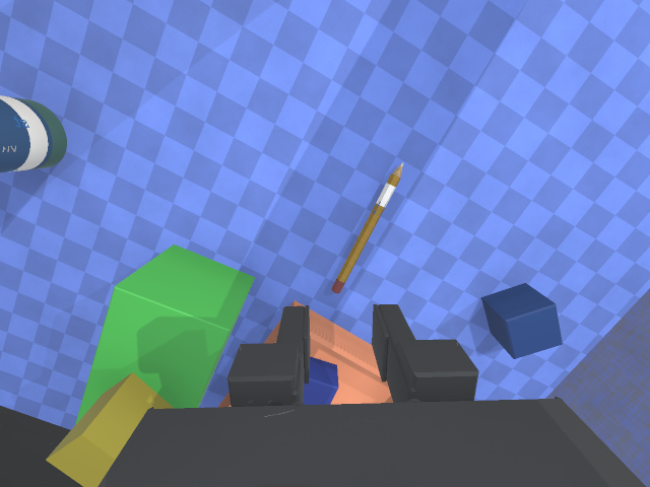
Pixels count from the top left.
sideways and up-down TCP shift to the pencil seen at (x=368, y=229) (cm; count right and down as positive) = [3.3, -1.4]
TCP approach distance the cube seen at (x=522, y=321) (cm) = 9.8
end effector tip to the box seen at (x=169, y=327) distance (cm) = 13.0
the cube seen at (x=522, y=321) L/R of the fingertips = right
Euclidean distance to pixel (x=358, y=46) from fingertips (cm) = 21.1
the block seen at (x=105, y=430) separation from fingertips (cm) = 16.2
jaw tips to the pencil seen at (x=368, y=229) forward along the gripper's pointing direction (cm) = 13.3
